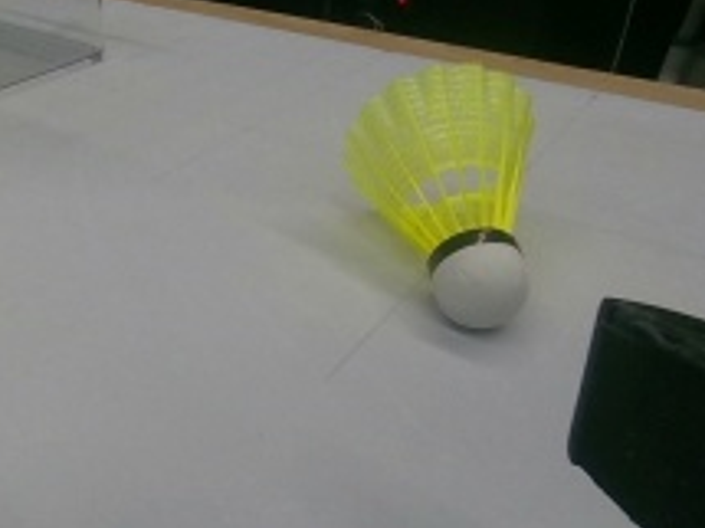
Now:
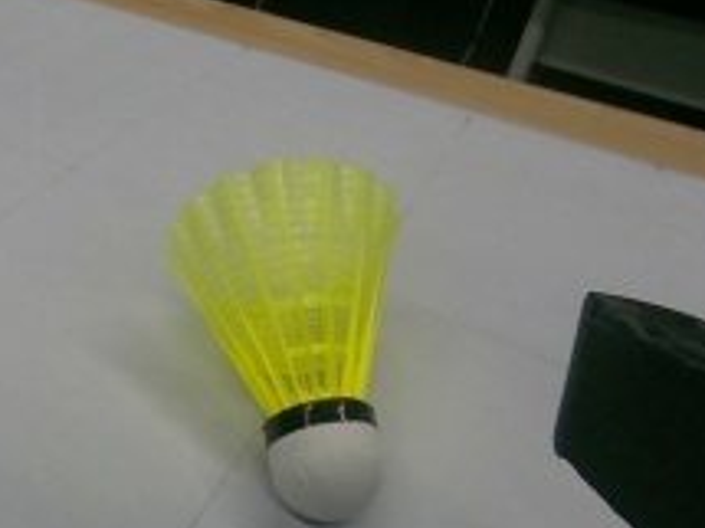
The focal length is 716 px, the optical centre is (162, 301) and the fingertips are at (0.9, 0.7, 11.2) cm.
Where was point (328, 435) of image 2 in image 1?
[483, 252]
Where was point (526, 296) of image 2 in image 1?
[650, 209]
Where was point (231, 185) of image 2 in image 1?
[400, 86]
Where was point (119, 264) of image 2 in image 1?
[295, 184]
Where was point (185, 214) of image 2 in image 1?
[362, 115]
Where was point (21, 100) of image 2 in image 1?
[201, 85]
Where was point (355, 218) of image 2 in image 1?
[500, 107]
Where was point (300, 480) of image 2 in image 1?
[461, 283]
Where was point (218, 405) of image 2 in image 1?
[385, 266]
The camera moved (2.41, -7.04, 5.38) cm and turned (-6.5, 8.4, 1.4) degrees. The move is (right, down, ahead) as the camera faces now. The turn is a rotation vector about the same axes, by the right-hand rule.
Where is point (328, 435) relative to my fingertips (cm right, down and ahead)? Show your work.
Match in image 1: (483, 252)
Lens distortion: small
Without the rotation = (483, 252) rotated by (6.5, -8.4, -1.4) degrees = (365, 168)
Parallax in y = 168 - 435 = -267 px
Pixels from centre = 168 - 301 = -133 px
Depth = (focal length * move down - pixels from centre * move ahead) / parallax = (716 * (-7.04) - (-133) * 5.38) / (-267) = (-5040.64 - (-715.54)) / (-267) = -4325.1 / (-267) = 16.2 cm
Right of the camera = (x - centre x) * depth / focal length = (328 - 162) * 16.2 / 716 = 3.8 cm
Down from the camera = (y - centre y) * depth / focal length = (435 - 301) * 16.2 / 716 = 3.0 cm
Offset = (right, down, depth) - fingertips = (3.8, 3.0, 16.2) - (0.9, 0.7, 11.2) = (2.9, 2.3, 5.0) cm
Between the fingers? no
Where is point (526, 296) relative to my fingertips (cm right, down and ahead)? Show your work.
Match in image 1: (650, 209)
Lens distortion: small
Without the rotation = (650, 209) rotated by (6.5, -8.4, -1.4) degrees = (514, 126)
Parallax in y = 126 - 296 = -170 px
Pixels from centre = 126 - 301 = -175 px
Depth = (focal length * move down - pixels from centre * move ahead) / parallax = (716 * (-7.04) - (-175) * 5.38) / (-170) = (-5040.64 - (-941.5)) / (-170) = -4099.14 / (-170) = 24.1 cm
Right of the camera: about 12.4 cm
Down from the camera: about -0.2 cm
Offset = (right, down, depth) - fingertips = (12.4, -0.2, 24.1) - (0.9, 0.7, 11.2) = (11.5, -0.9, 12.9) cm
Between the fingers? no
